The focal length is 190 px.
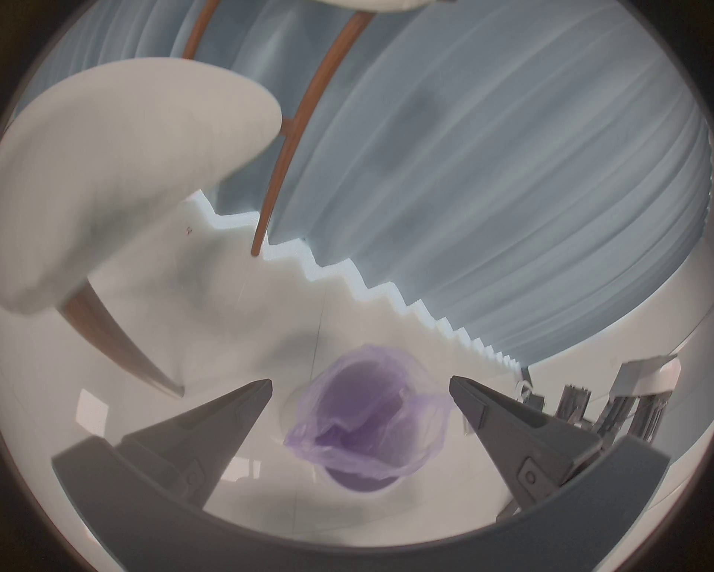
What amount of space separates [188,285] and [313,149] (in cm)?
45.6

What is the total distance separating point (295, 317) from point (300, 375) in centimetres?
16.4

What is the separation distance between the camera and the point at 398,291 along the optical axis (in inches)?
33.32

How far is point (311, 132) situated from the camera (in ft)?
1.114

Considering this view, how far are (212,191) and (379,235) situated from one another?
56.6cm

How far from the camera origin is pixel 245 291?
19.47 inches

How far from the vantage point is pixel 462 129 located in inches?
14.07

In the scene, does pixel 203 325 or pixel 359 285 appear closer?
pixel 203 325

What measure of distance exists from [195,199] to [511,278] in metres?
1.247

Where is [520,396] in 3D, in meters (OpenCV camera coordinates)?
(1.365, 0.911, 1.173)

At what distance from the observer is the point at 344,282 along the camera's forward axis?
742 mm

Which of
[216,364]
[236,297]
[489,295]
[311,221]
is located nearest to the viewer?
[216,364]

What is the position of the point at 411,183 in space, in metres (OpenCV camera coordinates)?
(0.148, -0.279, 0.469)

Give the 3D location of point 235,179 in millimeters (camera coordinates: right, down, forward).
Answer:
(-337, -299, 439)

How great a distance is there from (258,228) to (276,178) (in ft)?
0.543

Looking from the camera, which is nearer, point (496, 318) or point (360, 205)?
point (360, 205)

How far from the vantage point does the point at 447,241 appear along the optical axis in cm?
62.7

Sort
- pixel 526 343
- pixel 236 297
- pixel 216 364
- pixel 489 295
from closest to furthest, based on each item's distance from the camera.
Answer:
1. pixel 216 364
2. pixel 236 297
3. pixel 489 295
4. pixel 526 343

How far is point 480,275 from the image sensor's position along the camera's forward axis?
2.310 feet

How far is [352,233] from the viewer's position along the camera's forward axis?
1.762 feet

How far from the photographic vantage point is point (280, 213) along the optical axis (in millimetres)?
494

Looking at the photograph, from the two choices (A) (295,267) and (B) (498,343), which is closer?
(A) (295,267)

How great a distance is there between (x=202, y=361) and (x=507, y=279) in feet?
3.436
